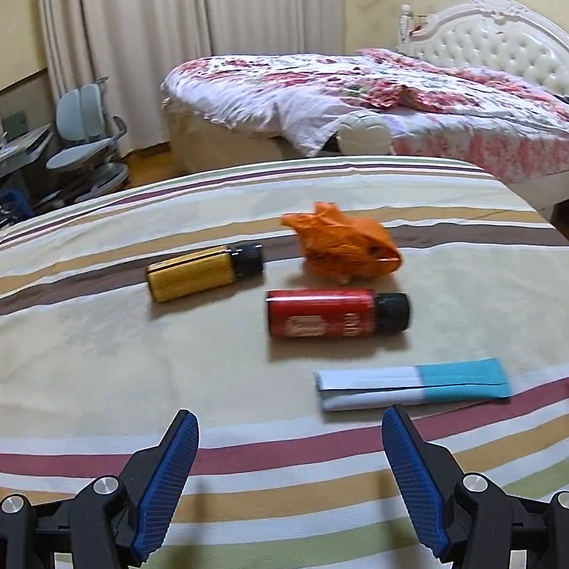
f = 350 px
Once the picture is given a quarter turn to the left, is the flat white-and-teal packet at pixel (415, 386) positioned lower or higher than the yellow bottle at pixel (202, 272)?
Answer:
higher
Starting at the middle of the photo, does the path to the flat white-and-teal packet at pixel (415, 386) head towards or away from the right border?
Answer:
towards
If every pixel's x is replaced by image width minus x, does the red bottle at pixel (336, 313) then sit to the left or right of the yellow bottle at pixel (202, 272)?
Answer:
left
